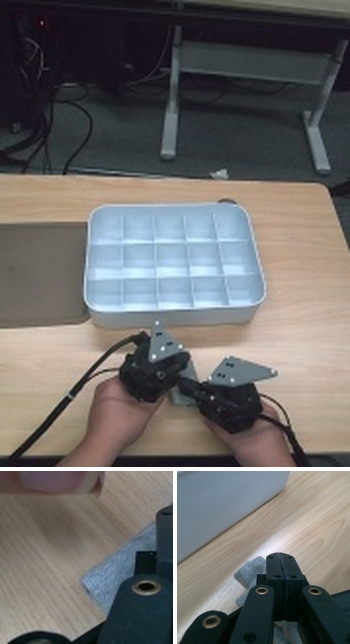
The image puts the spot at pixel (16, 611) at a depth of 14.0 cm.
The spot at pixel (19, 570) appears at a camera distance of 15.0 cm.
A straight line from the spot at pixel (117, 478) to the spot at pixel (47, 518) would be 3.8 cm long.
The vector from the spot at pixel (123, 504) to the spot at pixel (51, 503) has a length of 3.6 cm.
